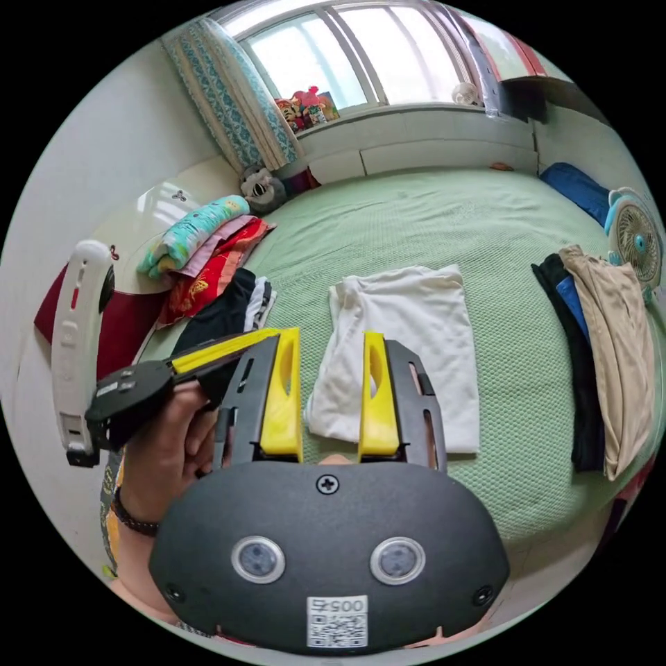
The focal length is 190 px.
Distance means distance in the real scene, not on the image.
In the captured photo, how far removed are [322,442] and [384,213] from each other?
70.5 cm

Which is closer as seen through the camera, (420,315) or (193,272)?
(420,315)

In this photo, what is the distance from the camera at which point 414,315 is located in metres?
0.32

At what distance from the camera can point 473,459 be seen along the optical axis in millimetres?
175

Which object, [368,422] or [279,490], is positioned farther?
[368,422]

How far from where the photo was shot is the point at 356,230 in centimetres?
55.8

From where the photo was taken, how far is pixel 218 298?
451mm

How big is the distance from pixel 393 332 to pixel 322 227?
56.3cm

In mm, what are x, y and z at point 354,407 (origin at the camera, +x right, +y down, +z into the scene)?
(27, 101, 270)

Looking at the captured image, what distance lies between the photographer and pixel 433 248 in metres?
0.40

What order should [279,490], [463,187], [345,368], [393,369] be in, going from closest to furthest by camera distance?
1. [279,490]
2. [393,369]
3. [345,368]
4. [463,187]

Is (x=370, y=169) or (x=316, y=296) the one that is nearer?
(x=316, y=296)

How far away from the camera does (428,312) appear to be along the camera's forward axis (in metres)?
0.31

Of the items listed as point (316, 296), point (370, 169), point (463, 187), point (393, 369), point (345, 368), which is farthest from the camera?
point (370, 169)

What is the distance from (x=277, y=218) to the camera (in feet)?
3.21

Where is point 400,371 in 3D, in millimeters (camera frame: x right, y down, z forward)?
(30, 16, 86)

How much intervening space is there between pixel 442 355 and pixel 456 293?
133 mm

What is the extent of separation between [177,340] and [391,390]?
1.881 feet

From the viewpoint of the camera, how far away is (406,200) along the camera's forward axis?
2.087 ft

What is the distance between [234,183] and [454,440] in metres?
1.73

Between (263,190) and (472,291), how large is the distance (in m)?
1.36

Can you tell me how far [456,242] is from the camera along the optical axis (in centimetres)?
38.2

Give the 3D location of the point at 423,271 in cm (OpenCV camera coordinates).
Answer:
(17.9, -13.4, 35.8)
